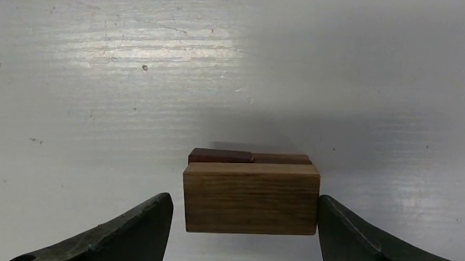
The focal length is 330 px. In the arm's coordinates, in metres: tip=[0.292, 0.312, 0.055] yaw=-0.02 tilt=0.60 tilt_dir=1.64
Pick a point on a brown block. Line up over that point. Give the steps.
Brown block: at (251, 198)
Where the gripper would land: (242, 203)
Offset right in the picture ≈ 0.004 m
Offset up in the picture ≈ 0.003 m
Picture right, in the arm's axes = (cos(yaw), sin(yaw)) = (cos(-0.02), sin(-0.02)) = (1.000, -0.020)
Picture up, in the arm's axes = (-sin(yaw), cos(yaw)) = (0.020, 1.000)
Move = offset right × picture right + offset up × picture up = 0.004 × (1.000, -0.020) + 0.003 × (0.020, 1.000) = (0.004, 0.003) m
New position = tip + move = (0.292, 0.312) + (0.004, 0.003) = (0.296, 0.315) m
Distance to move = √(0.004² + 0.003²) = 0.005 m
Already lined up (within 0.02 m)? 0.005 < 0.02, so yes
